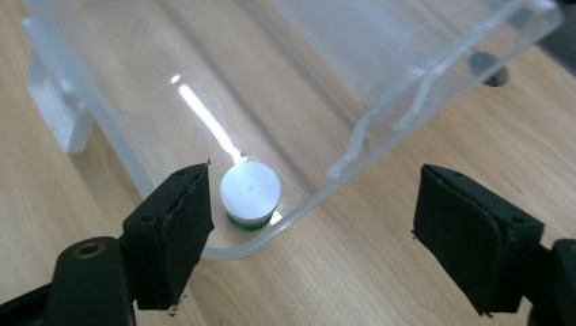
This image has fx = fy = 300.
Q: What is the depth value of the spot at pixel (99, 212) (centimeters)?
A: approx. 23 cm
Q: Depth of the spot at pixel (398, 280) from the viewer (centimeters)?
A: approx. 24 cm
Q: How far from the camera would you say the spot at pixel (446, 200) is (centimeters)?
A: approx. 8 cm
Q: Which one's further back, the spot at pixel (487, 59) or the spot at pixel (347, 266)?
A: the spot at pixel (487, 59)
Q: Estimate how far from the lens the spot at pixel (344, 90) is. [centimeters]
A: approx. 30 cm
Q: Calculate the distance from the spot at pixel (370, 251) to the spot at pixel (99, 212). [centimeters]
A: approx. 22 cm
